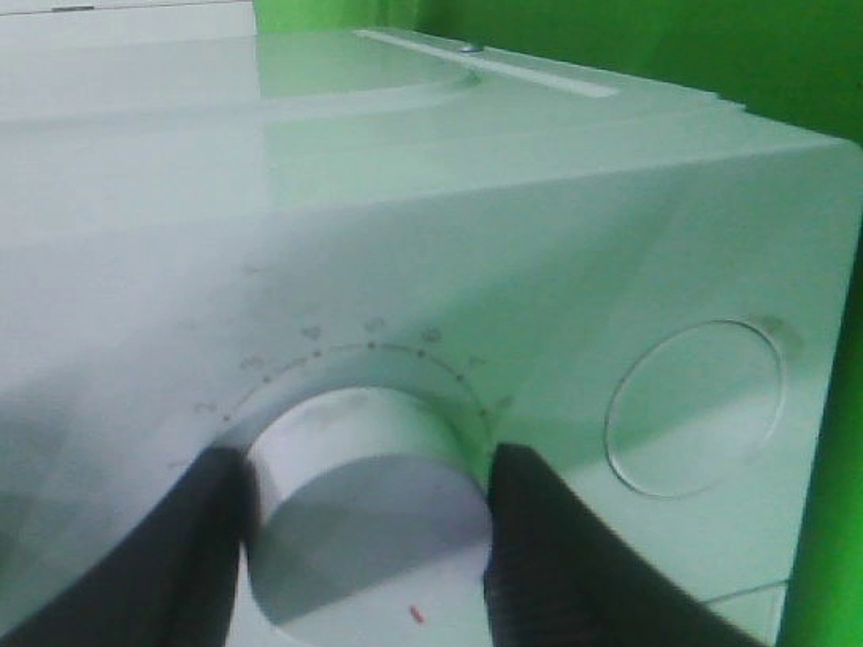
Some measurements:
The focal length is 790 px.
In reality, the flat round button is 3.3 centimeters wide.
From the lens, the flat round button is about 13.2 centimeters away.
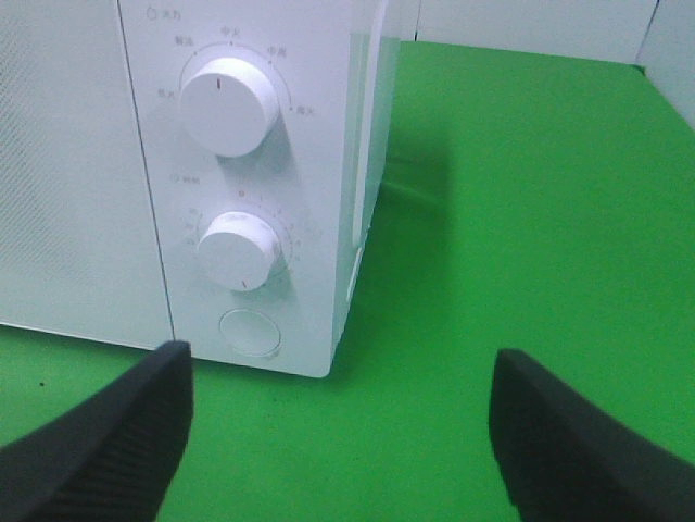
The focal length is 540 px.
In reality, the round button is 3.3 centimeters wide.
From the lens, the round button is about 30.0 centimeters away.
